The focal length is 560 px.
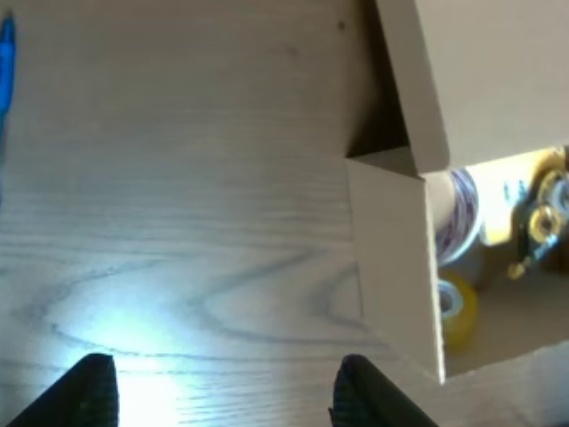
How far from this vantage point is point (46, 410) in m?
0.069

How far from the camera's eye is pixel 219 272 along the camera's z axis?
15.77 inches

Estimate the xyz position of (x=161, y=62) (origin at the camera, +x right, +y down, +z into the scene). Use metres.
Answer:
(-0.081, -0.099, 0.353)

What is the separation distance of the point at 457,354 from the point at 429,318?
51mm

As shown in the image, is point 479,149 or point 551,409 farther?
point 551,409

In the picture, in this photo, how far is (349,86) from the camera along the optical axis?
40.4cm

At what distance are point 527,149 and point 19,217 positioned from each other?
1.050 ft

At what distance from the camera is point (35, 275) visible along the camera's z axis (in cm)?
35.5

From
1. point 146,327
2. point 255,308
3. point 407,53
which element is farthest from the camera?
point 255,308

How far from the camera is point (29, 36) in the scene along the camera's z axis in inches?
12.65

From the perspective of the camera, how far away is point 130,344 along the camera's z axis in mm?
389

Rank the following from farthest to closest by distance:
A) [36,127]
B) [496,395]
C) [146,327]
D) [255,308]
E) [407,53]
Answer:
[496,395] > [255,308] > [146,327] > [36,127] > [407,53]

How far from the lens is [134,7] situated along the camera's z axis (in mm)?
339

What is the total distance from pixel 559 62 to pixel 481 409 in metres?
0.307

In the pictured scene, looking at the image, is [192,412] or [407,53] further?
[192,412]

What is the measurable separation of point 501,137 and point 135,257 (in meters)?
0.246

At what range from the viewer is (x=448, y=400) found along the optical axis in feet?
1.643

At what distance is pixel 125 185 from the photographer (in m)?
0.363

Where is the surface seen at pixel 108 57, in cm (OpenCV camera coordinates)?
(-11.3, -10.0, 34.1)

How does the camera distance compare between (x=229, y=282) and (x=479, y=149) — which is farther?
(x=229, y=282)

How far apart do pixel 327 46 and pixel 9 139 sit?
0.731ft

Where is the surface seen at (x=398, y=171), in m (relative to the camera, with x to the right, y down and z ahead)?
(0.069, -0.026, 0.352)

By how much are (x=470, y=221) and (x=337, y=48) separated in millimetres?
164
